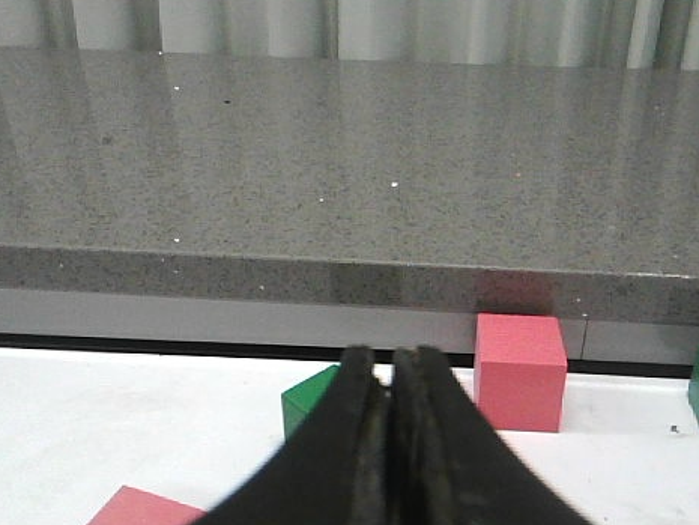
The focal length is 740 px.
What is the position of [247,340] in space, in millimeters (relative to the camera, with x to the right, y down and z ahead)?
(-84, 64, 619)

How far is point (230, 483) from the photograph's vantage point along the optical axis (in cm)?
49.7

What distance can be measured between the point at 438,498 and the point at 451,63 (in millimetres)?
1096

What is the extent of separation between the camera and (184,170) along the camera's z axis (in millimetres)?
725

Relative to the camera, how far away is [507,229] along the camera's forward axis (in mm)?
601

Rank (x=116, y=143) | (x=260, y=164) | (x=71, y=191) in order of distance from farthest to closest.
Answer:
1. (x=116, y=143)
2. (x=260, y=164)
3. (x=71, y=191)

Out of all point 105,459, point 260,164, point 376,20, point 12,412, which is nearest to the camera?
point 105,459

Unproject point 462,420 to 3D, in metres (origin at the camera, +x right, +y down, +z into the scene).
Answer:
(0.014, 0.020, 0.095)

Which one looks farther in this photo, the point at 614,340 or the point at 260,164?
the point at 260,164

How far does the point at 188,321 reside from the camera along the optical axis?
615 millimetres

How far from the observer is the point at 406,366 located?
11.4cm

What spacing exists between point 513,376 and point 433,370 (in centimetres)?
41.1

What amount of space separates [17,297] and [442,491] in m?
0.61

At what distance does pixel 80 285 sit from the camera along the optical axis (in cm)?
60.7

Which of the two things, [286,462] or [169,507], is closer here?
[286,462]

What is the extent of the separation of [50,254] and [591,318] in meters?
0.42

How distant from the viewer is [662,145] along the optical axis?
772 mm

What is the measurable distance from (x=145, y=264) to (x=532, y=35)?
0.76 metres

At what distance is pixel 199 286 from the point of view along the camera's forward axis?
23.32 inches

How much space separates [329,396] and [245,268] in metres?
0.48

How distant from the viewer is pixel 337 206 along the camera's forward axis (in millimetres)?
646

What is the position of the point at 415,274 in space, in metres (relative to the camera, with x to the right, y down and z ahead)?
(0.050, 0.009, 0.558)

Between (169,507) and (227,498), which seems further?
(169,507)
